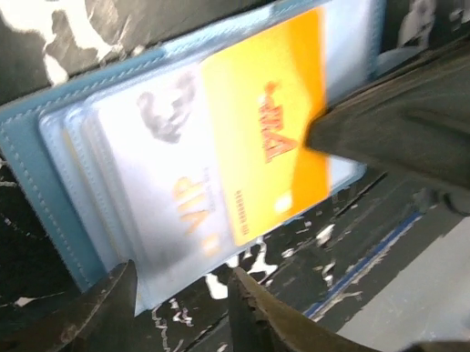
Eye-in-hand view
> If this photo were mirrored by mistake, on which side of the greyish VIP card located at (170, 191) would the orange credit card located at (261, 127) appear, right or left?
left
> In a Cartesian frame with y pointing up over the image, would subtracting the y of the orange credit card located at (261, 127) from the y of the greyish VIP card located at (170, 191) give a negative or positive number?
negative
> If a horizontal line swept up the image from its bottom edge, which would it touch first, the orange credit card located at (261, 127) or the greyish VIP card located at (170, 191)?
the greyish VIP card
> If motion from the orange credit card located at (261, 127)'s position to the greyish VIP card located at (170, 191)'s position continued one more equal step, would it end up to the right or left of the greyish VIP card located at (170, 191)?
left
